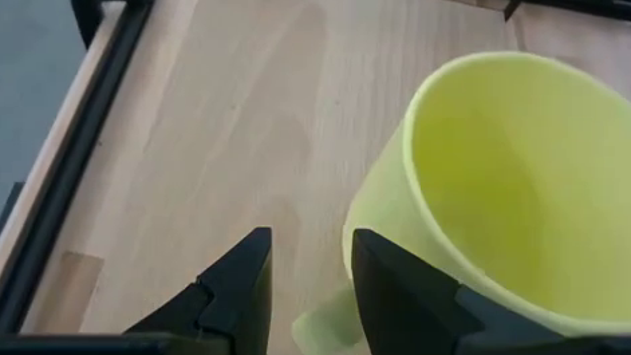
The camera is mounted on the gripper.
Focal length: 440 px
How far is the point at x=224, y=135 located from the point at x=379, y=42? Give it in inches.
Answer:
4.5 inches.
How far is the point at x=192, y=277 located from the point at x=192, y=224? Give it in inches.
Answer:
1.0 inches.
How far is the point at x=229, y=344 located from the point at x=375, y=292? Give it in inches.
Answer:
1.6 inches.
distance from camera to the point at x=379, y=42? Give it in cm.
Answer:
26.4 centimeters.
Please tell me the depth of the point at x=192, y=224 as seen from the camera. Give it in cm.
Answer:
19.0 centimeters.
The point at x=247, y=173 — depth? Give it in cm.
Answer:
20.7 centimeters.
